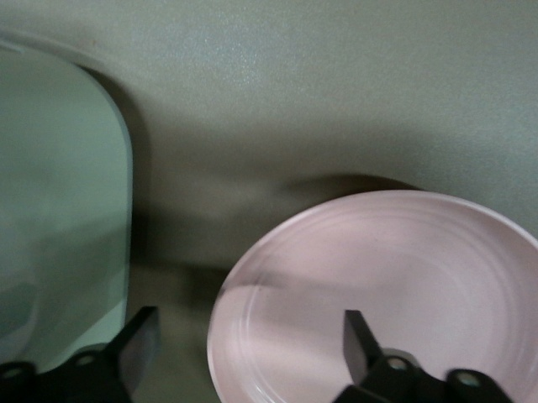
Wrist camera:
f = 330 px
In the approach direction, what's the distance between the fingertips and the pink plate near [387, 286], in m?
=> 0.027 m.
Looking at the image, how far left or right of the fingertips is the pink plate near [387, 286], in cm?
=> Right by 7.8 cm.
